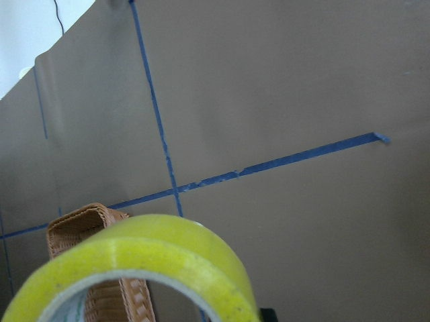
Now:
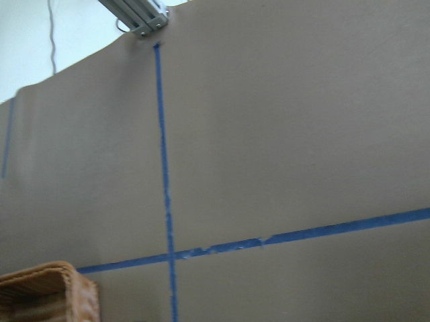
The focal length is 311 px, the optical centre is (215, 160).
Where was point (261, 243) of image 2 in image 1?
[237, 175]
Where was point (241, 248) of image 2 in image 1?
[223, 180]
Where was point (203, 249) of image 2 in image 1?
[197, 183]
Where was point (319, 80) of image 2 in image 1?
[272, 17]
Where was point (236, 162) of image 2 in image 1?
[211, 107]
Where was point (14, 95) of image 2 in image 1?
[34, 64]
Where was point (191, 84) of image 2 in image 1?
[166, 35]
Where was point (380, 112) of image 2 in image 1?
[325, 45]
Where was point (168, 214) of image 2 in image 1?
[167, 157]
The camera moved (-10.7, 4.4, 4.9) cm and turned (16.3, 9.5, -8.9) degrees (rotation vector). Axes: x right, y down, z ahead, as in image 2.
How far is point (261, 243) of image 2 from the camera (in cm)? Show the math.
In image 1: (237, 175)
Lens distortion: small
With the camera's turn undone = (237, 175) rotated by (-16.3, -9.5, 8.9) degrees = (175, 267)
Shift in x = 175 - 261 = -86 px
Pixels from centre = 175 - 215 = -40 px
Depth = (focal length * move right - pixels from centre * move ahead) / shift = (311 * (-10.7) - (-40) * 4.9) / (-86) = (-3327.7 - (-196)) / (-86) = -3131.7 / (-86) = 36.4 cm
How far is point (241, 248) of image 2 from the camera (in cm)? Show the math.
In image 1: (223, 180)
Lens distortion: small
With the camera's turn undone = (223, 180) rotated by (-16.3, -9.5, 8.9) degrees = (159, 271)
Shift in x = 159 - 241 = -82 px
Pixels from centre = 159 - 215 = -56 px
Depth = (focal length * move right - pixels from centre * move ahead) / shift = (311 * (-10.7) - (-56) * 4.9) / (-82) = (-3327.7 - (-274.4)) / (-82) = -3053.3 / (-82) = 37.2 cm
